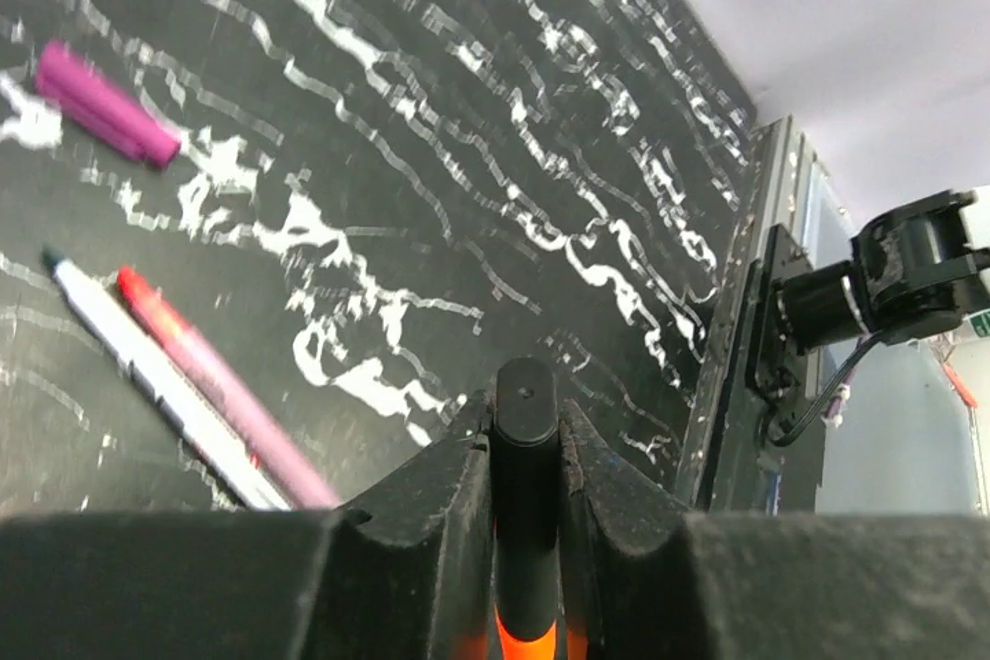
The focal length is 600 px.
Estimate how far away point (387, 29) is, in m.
0.290
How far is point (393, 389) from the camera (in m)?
0.236
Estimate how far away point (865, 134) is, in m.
0.649
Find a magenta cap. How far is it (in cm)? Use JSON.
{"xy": [90, 99], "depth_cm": 18.2}
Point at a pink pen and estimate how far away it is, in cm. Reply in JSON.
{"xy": [183, 343], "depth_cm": 18.0}
